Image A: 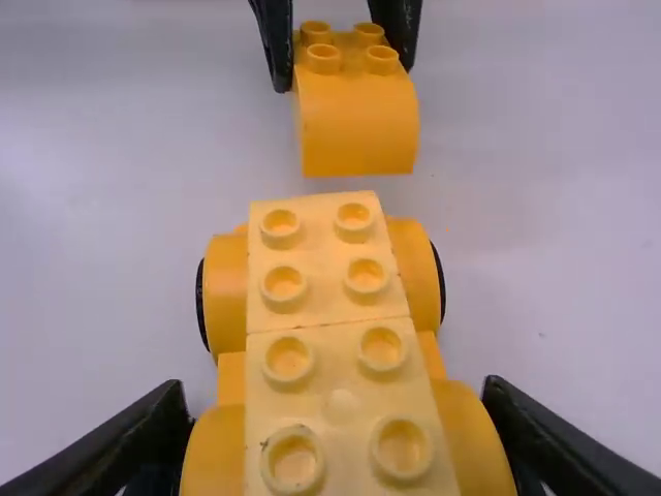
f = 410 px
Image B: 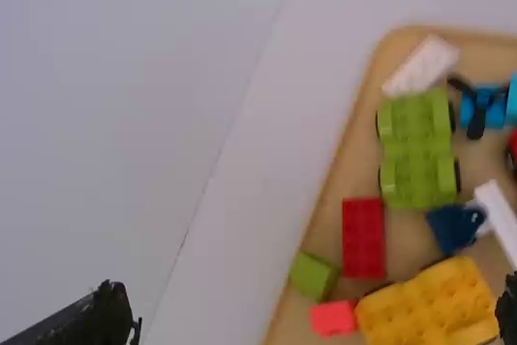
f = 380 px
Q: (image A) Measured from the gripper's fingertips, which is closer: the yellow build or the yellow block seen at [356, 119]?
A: the yellow build
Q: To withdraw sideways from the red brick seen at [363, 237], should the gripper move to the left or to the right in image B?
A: left
